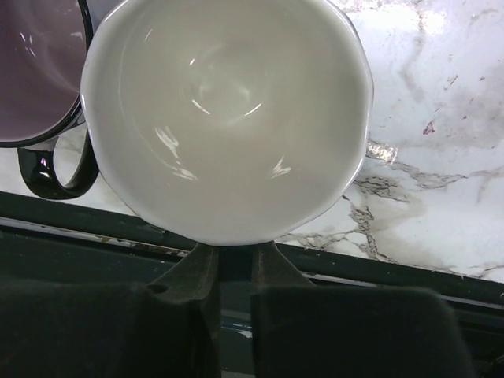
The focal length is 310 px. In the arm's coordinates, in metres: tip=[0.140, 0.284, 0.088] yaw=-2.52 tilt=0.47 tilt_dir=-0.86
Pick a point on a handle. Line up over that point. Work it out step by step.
Handle: pixel (41, 180)
Spot straight below the gripper: (250, 175)
Offset right in the image ≈ -0.090 m
Offset up in the image ≈ 0.027 m
Image right, in the arm's axes = (cos(yaw), sin(yaw)) = (cos(-2.52), sin(-2.52)) = (-0.813, -0.582)
Image up, in the arm's axes = (-sin(yaw), cos(yaw)) = (0.582, -0.813)
Move = offset right · image right + offset up · image up = -0.090 · (-0.813, -0.582) + 0.027 · (0.582, -0.813) = (0.089, 0.030) m
Goal = tip + move = (0.140, 0.284) + (0.089, 0.030) = (0.229, 0.314) m
Distance to move = √(0.089² + 0.030²) = 0.094 m
Lined up before moving (within 0.02 m)? 0.094 ≥ 0.02, so no
